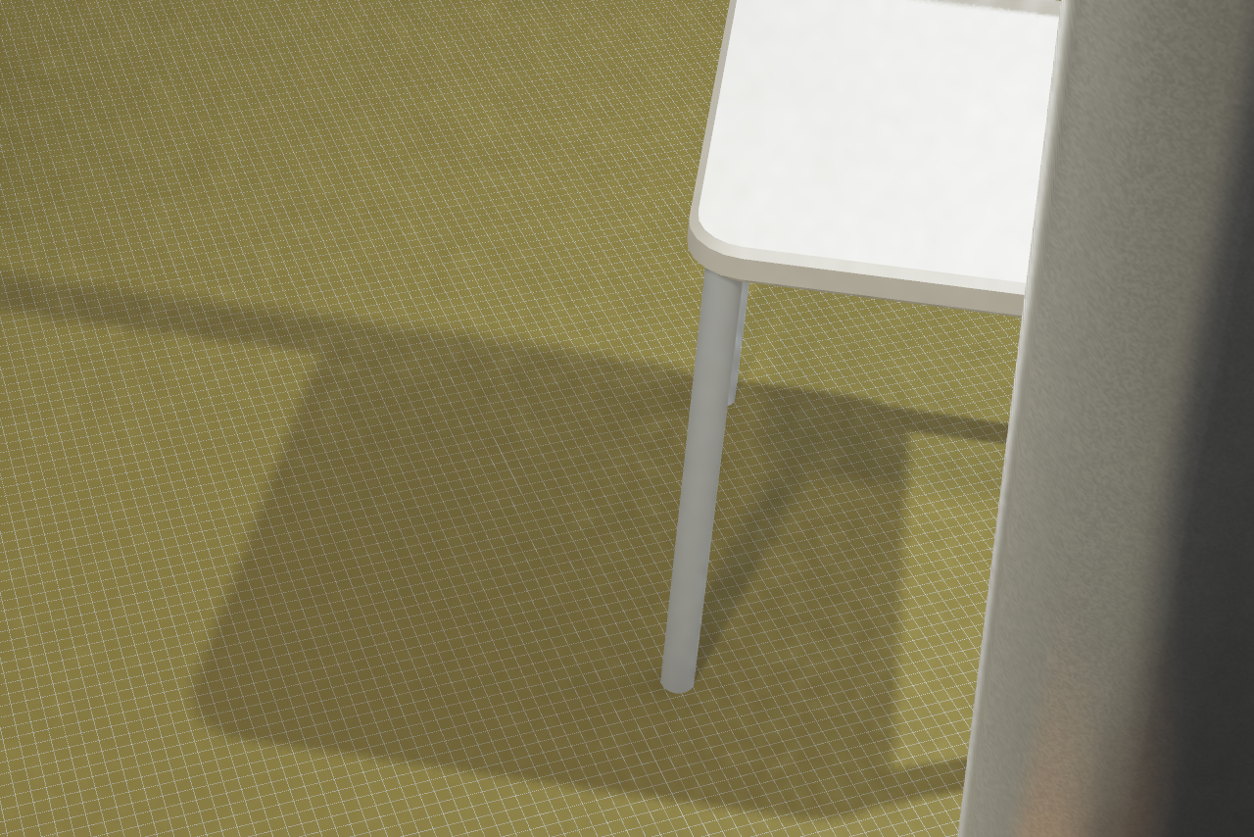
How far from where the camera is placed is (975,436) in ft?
7.076

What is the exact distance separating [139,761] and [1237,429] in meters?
1.576

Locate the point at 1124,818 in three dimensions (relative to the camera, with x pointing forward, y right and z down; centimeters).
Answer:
(35.9, 7.9, 6.4)

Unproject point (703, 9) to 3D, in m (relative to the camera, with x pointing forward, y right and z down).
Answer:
(2.745, 0.094, -0.499)

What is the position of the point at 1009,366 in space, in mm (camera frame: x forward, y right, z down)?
(2244, 382, -52)

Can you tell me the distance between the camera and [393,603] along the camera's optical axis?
1.935 meters

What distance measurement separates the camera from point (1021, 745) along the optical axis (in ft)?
1.219

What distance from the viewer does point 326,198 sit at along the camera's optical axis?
94.06 inches

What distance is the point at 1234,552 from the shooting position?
317 mm

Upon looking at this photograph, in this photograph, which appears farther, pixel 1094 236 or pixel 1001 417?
pixel 1001 417

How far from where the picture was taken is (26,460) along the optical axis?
204.4cm

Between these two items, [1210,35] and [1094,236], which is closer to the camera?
[1210,35]

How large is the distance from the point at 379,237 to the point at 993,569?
2.001 m

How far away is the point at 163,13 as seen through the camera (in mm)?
2657

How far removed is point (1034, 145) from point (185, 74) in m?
1.190

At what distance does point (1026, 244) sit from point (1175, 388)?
1.322 meters

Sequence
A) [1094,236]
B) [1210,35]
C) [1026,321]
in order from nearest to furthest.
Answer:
[1210,35] → [1094,236] → [1026,321]

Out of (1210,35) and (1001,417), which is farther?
(1001,417)

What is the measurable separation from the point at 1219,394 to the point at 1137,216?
2.7cm

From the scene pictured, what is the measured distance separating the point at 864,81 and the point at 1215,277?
4.902ft

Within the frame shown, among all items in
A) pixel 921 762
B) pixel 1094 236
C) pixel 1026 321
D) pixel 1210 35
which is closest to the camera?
pixel 1210 35

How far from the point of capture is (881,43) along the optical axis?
1.806 meters

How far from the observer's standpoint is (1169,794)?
0.352 m
